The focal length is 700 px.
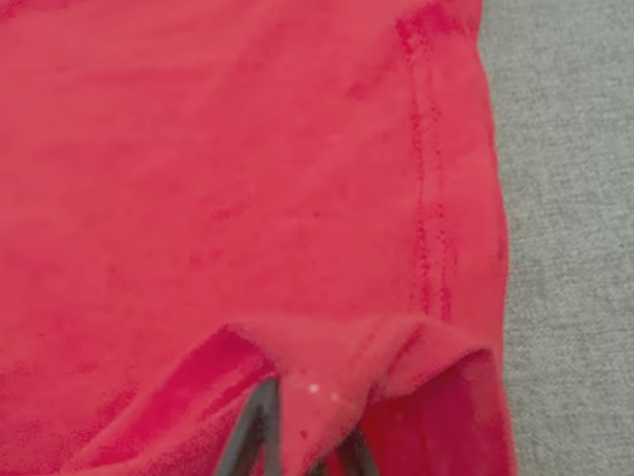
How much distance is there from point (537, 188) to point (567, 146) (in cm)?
1.6

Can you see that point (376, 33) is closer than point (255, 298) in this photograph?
No

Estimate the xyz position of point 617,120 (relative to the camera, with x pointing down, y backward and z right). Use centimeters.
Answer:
(-3.0, -18.8, 7.7)

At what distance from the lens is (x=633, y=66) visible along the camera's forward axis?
20.1cm

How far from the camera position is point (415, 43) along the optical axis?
0.214 metres

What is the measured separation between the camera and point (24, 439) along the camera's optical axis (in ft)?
0.488

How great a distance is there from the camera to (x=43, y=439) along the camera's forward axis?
0.148 m

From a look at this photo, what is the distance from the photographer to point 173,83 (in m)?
0.222

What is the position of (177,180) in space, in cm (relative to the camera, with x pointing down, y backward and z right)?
(-1.5, -19.8, -3.8)

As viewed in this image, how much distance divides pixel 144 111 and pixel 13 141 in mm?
40

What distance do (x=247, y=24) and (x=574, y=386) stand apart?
15.2 centimetres

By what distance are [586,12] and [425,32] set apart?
48 mm

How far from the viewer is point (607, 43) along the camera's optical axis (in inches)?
8.20

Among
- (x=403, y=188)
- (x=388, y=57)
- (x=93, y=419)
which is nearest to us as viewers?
(x=93, y=419)

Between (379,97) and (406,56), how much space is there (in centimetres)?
1.7

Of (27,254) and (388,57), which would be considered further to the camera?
(388,57)

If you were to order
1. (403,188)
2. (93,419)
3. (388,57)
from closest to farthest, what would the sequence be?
(93,419) < (403,188) < (388,57)

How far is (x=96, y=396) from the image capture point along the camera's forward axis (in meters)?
0.154

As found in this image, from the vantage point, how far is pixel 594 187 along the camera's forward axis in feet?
0.571

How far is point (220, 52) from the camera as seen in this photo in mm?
227

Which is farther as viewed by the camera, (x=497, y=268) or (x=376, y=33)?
(x=376, y=33)

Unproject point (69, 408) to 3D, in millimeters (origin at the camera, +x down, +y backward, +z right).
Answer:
(38, -153, -56)

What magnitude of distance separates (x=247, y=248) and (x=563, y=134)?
8.6 centimetres
